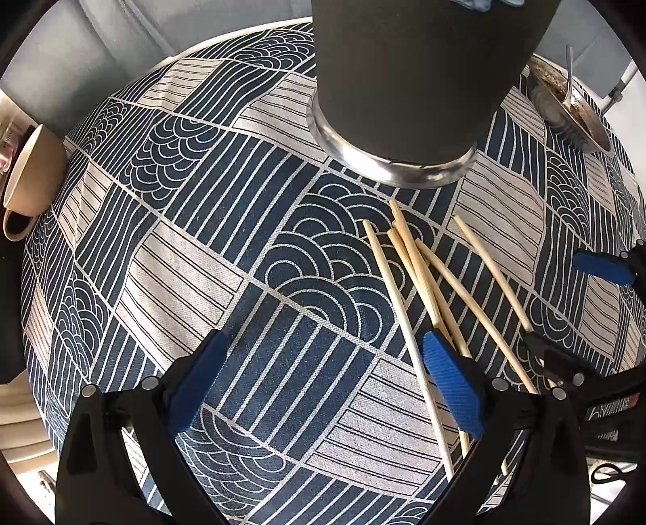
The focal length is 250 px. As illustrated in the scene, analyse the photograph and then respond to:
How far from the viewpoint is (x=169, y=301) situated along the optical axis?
0.114 meters

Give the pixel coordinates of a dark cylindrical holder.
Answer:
[412, 81]

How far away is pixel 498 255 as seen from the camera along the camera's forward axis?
0.115m

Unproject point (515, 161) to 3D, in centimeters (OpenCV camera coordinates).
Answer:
(13.9, -7.3, 12.7)

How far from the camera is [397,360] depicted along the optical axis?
0.106m

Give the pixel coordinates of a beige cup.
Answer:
(32, 174)

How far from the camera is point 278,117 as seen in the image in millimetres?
136

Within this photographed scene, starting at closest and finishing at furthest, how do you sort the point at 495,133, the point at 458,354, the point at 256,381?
the point at 458,354
the point at 256,381
the point at 495,133

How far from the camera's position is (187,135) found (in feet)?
0.452

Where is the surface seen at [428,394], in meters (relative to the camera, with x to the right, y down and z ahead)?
(0.052, 0.065, 0.101)

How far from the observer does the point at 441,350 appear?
9.1 centimetres

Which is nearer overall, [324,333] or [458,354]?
[458,354]

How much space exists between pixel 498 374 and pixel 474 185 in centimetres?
11.1

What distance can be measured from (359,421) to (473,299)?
0.084 meters

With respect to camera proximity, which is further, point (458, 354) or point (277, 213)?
point (277, 213)

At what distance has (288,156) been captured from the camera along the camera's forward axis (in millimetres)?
129

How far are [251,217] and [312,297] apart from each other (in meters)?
0.051

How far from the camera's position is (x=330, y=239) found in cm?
11.9

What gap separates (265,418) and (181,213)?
0.119 meters
